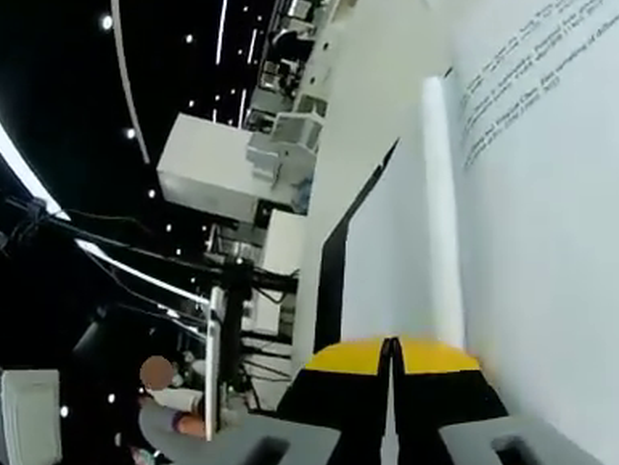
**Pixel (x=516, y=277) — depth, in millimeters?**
around 80 millimeters

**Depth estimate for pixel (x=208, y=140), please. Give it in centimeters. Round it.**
around 436 centimeters

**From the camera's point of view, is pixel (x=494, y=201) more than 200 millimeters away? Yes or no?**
no

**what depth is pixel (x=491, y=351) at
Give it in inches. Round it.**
around 3 inches

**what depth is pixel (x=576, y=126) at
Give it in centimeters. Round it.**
around 6 centimeters

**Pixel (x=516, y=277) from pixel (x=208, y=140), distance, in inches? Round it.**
around 184 inches

